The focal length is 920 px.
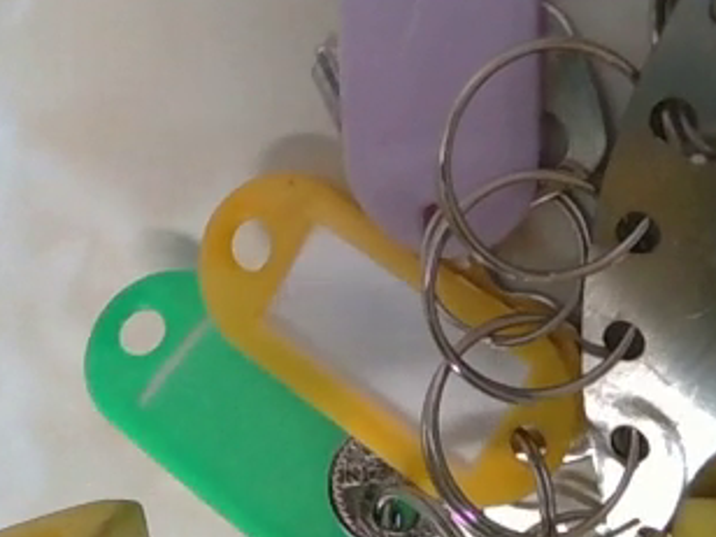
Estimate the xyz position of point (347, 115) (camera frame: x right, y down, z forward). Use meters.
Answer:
(-0.001, -0.018, 0.104)

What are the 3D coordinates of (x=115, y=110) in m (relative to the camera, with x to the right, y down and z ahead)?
(-0.033, -0.022, 0.125)

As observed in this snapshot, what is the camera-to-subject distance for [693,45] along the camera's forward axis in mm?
81

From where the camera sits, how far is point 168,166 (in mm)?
123

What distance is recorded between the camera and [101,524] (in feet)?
0.28

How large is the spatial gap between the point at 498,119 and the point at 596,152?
0.036 ft

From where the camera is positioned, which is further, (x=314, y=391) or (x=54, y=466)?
(x=54, y=466)

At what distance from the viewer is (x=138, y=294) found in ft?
0.39

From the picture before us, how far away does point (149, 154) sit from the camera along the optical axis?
0.406ft

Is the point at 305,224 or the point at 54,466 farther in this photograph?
the point at 54,466

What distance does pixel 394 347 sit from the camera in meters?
0.10

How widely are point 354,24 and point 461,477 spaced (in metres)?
0.05

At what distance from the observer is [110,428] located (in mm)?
146

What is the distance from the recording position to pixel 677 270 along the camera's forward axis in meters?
0.09

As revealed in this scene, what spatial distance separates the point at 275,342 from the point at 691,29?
57mm

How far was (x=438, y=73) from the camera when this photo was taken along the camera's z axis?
0.10m

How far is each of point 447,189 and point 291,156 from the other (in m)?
0.02

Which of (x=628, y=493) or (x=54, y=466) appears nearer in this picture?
(x=628, y=493)

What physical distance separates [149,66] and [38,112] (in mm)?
24

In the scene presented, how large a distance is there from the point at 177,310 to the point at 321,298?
0.02 meters

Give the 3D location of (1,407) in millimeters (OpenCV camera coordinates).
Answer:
(-60, 23, 161)
